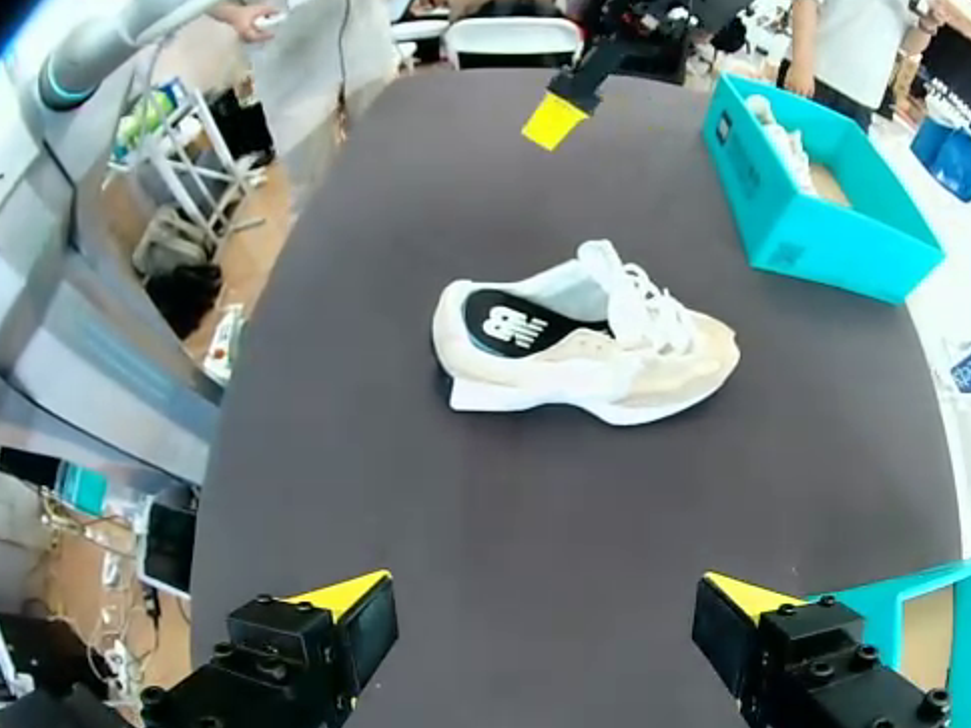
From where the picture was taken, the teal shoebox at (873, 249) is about 39.7 centimeters away.
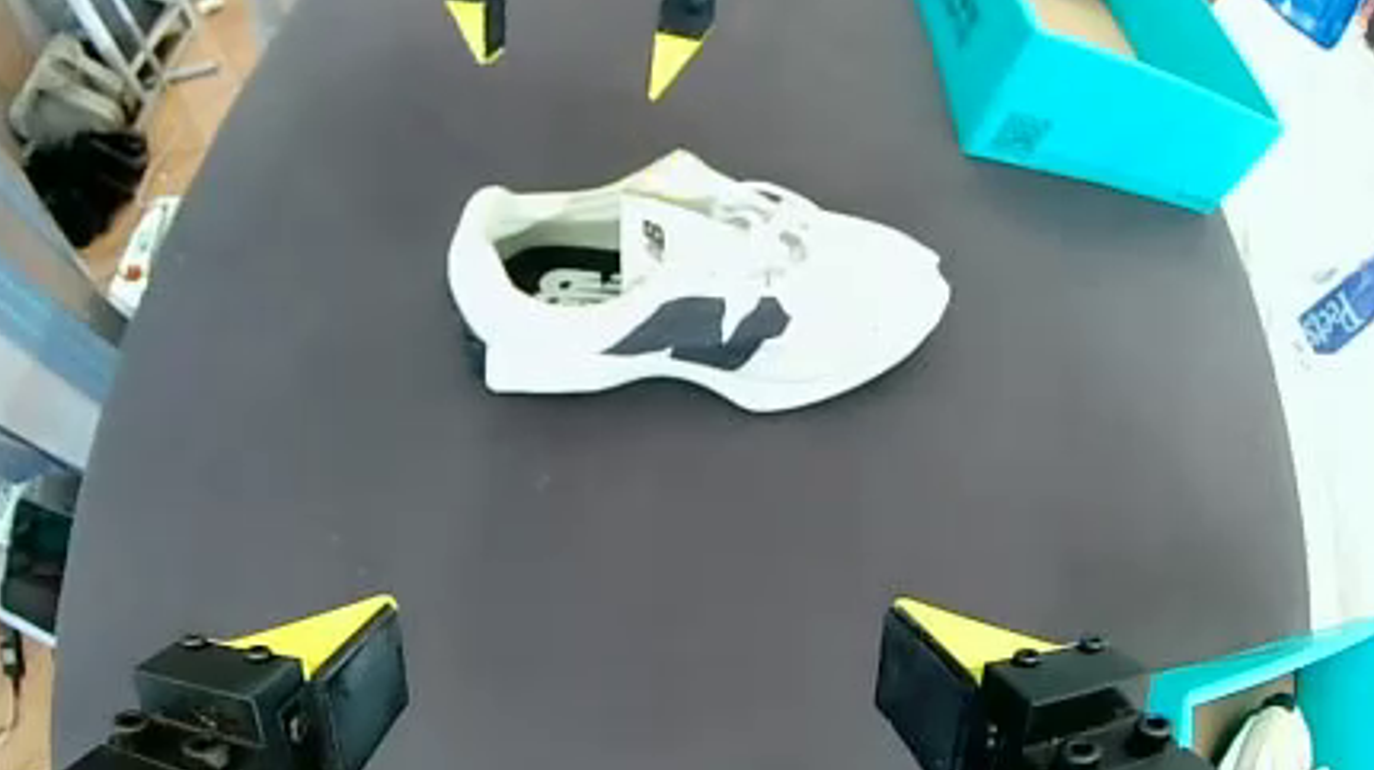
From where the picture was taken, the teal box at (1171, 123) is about 39.6 centimeters away.
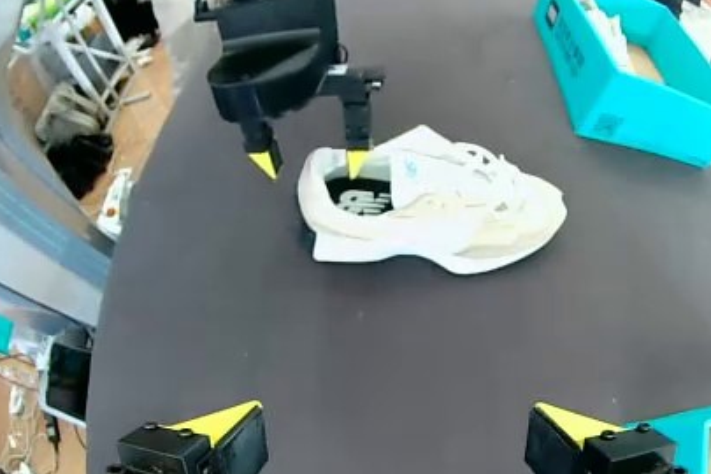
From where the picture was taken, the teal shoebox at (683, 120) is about 39.8 centimeters away.
